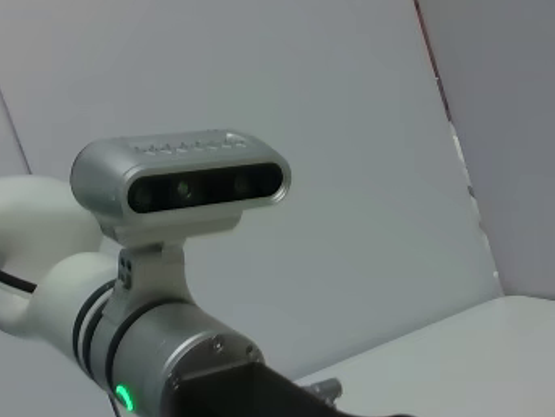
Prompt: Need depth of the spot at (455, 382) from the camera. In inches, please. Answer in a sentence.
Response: Along the camera's viewing axis, the spot at (455, 382) is 31 inches out.

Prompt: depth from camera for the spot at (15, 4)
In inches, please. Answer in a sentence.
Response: The z-distance from the camera to the spot at (15, 4) is 33 inches.

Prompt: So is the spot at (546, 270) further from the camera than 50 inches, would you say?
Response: Nope.

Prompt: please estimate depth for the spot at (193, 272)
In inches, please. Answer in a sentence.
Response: In this image, the depth of the spot at (193, 272) is roughly 35 inches.

